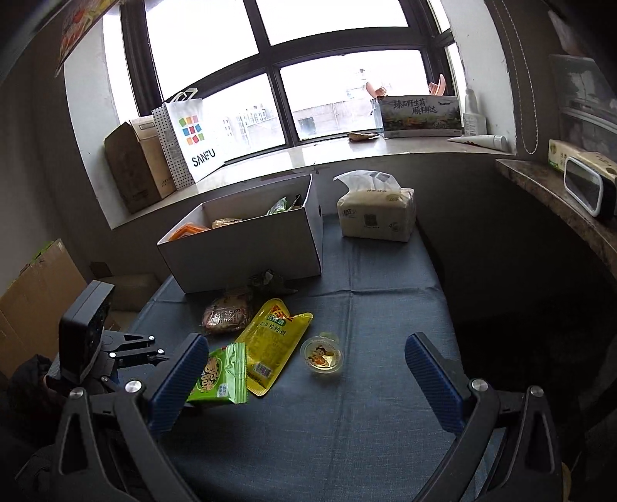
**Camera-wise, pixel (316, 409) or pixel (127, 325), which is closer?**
That's pixel (316, 409).

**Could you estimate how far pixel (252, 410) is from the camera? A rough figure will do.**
It's about 223 millimeters away.

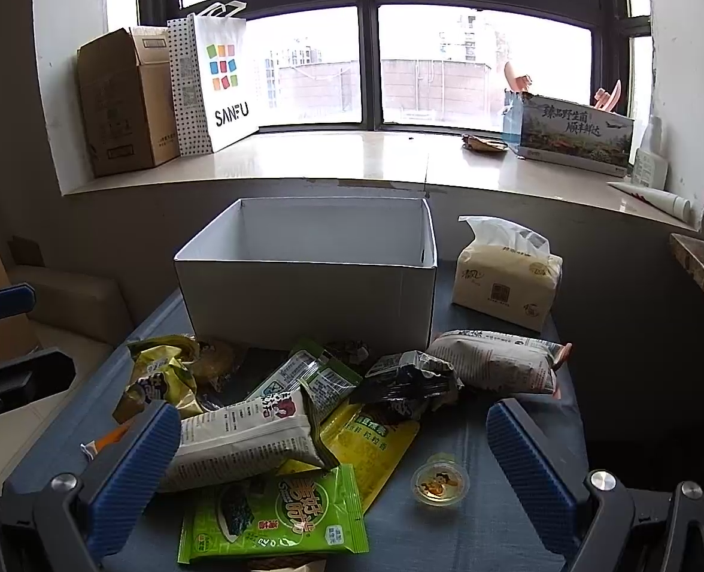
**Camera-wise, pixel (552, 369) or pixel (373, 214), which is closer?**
That's pixel (552, 369).

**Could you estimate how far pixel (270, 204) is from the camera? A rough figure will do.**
It's about 552 millimeters away.

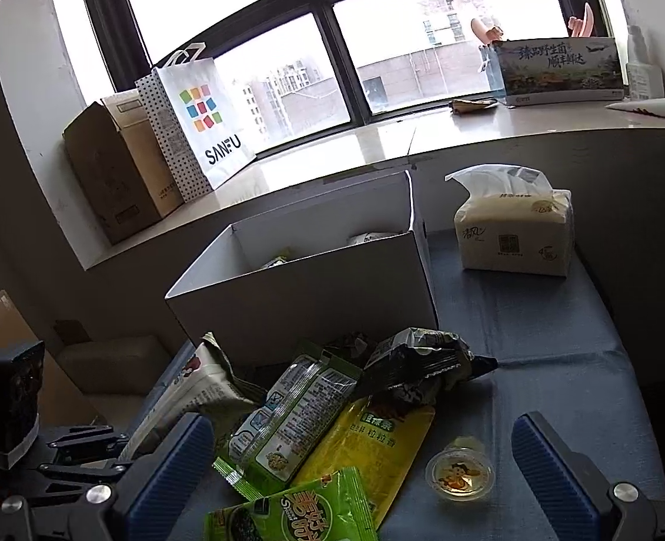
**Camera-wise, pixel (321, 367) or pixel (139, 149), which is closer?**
That's pixel (321, 367).

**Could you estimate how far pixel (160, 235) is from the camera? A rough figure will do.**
It's about 728 millimeters away.

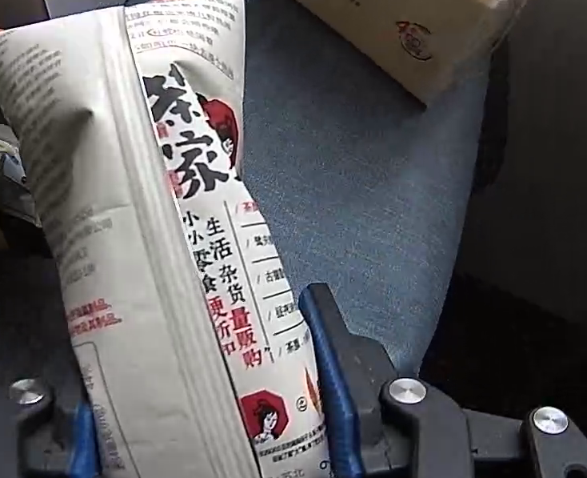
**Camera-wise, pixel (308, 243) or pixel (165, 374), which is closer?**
That's pixel (165, 374).

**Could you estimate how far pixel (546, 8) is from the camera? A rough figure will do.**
It's about 329 millimeters away.

